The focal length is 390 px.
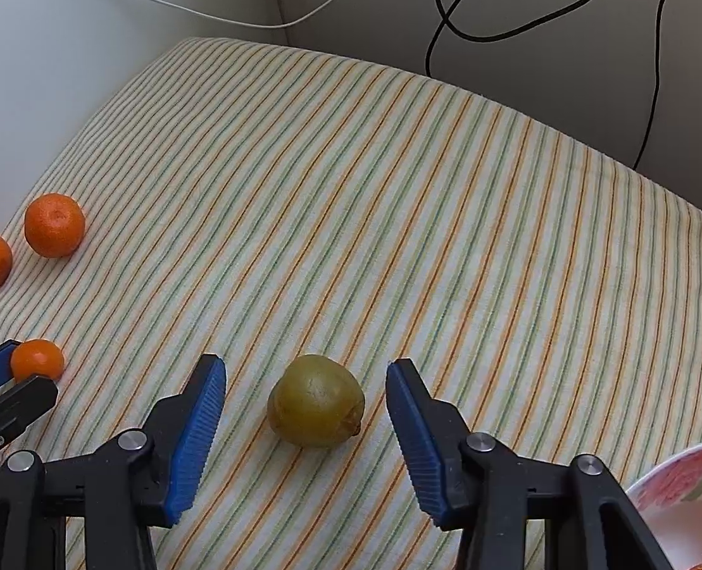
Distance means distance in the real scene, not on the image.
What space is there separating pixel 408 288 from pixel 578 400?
0.285 feet

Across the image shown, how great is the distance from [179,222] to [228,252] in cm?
3.6

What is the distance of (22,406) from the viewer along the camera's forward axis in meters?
0.116

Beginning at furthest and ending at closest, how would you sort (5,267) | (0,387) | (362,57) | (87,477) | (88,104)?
(362,57) → (88,104) → (5,267) → (0,387) → (87,477)

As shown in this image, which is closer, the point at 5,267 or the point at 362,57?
the point at 5,267

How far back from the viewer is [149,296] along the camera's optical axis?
16.6 cm

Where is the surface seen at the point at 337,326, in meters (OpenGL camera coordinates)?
(-0.005, -0.016, -0.155)

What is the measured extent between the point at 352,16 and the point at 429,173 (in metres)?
0.242

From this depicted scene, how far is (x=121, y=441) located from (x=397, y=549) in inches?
4.08

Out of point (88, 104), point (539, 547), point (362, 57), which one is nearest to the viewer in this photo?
point (539, 547)

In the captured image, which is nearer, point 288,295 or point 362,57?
point 288,295

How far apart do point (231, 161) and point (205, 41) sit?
148mm

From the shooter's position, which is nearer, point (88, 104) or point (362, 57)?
point (88, 104)

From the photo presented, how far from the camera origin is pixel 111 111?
229 mm

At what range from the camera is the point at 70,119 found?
216 mm

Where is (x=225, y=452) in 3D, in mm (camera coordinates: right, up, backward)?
(-47, -66, -137)

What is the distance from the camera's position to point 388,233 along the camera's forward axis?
0.169m

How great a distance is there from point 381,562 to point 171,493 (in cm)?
9.2

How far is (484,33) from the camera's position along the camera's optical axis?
0.855 feet

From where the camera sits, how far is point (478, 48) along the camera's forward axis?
27.7 cm

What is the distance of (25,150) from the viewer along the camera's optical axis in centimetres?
19.2

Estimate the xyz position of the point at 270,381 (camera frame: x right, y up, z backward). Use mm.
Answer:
(-31, -38, -148)

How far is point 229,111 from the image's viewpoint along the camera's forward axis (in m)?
0.212
